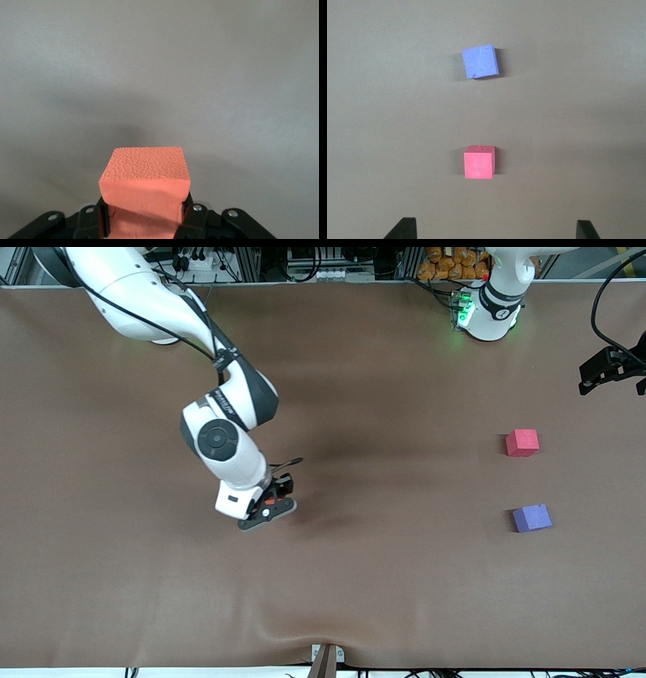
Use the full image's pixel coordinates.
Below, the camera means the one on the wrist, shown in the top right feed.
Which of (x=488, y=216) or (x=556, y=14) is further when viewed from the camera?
(x=488, y=216)

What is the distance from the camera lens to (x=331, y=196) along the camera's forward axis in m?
0.70

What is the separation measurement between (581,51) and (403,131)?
1.450 feet

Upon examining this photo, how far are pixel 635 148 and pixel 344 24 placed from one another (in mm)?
705

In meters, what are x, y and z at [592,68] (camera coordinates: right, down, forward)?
(0.233, -0.111, 0.576)

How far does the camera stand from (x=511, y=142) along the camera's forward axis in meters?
0.62

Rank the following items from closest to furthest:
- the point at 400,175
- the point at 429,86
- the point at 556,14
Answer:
the point at 556,14
the point at 429,86
the point at 400,175

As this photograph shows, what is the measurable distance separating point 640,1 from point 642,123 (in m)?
0.26

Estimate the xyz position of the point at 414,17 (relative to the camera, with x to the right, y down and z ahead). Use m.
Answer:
(-0.152, -0.220, 0.611)

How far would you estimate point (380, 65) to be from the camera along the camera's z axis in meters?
0.64

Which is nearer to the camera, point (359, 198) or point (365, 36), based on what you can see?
point (365, 36)

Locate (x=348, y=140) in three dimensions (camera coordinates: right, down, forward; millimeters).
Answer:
(-326, 50, 674)

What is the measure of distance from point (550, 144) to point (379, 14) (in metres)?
0.47

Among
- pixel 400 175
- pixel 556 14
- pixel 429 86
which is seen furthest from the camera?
pixel 400 175

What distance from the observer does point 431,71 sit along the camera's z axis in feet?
2.05

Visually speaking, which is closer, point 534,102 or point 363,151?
point 534,102

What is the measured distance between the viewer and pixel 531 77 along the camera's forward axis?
59.7cm

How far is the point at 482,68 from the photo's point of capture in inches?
21.79

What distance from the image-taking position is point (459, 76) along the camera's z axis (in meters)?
0.62

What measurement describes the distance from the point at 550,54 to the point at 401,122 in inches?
14.62

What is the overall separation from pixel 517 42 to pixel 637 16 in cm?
25.9

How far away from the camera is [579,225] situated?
13.9cm

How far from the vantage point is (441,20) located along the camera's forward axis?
1.982 ft
